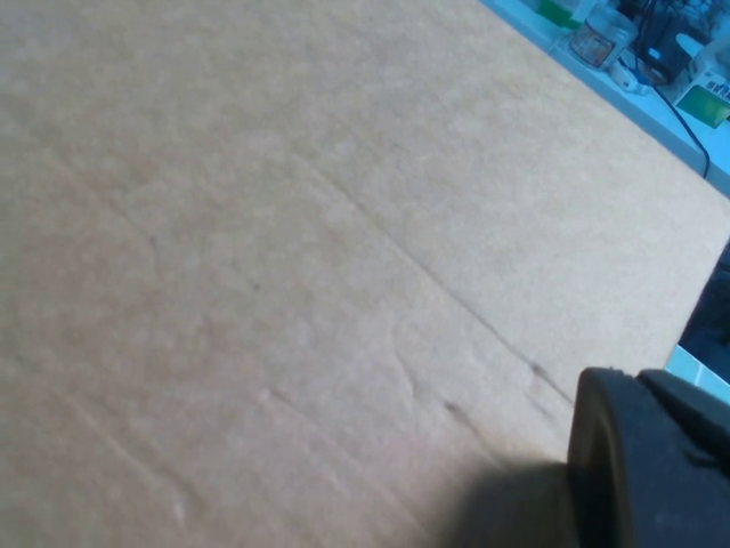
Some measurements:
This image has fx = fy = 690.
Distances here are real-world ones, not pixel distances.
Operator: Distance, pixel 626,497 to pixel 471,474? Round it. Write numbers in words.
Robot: Three centimetres.
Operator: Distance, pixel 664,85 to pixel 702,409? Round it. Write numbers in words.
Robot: Seventy-nine centimetres.
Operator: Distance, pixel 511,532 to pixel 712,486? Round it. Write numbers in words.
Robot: Three centimetres.
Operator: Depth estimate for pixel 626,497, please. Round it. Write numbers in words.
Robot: Eight centimetres.
